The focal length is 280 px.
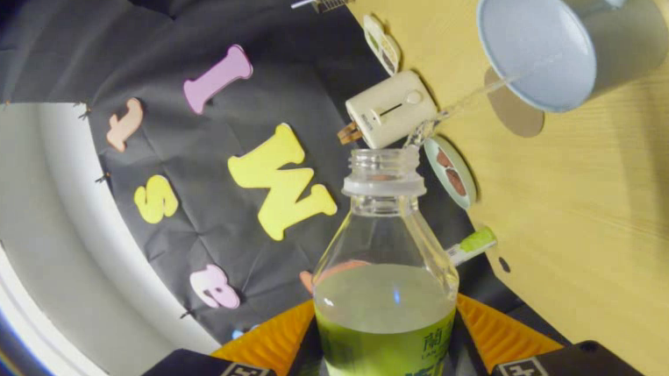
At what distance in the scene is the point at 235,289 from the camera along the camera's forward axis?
111.1 cm

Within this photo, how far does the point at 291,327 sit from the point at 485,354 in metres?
0.080

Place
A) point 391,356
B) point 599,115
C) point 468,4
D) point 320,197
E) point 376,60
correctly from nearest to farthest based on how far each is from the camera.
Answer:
point 391,356 → point 599,115 → point 468,4 → point 376,60 → point 320,197

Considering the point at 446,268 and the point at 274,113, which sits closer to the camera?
the point at 446,268

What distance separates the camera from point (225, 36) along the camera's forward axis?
846mm

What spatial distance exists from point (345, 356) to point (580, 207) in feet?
0.981

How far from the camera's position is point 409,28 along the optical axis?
424 mm

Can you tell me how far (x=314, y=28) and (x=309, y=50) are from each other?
0.093 metres

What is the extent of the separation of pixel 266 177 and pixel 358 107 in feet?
1.729

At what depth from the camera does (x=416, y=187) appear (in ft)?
0.351

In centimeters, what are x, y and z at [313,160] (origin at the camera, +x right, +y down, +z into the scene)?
(-6.8, -9.8, 89.2)

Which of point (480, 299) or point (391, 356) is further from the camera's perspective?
point (480, 299)

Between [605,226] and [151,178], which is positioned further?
[151,178]

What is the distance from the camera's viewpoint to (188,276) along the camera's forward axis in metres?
1.158

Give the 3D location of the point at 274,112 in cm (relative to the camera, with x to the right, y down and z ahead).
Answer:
(-20.2, -27.6, 88.0)

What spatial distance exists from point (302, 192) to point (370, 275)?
83.8 centimetres

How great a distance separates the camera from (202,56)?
884mm

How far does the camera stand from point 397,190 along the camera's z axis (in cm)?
10.5

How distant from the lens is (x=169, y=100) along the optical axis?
961 mm

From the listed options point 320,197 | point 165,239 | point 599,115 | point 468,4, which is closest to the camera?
point 599,115

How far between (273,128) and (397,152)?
84.5 centimetres

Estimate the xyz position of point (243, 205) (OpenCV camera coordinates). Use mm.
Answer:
(-334, 73, 992)

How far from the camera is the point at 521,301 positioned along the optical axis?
74.3 centimetres
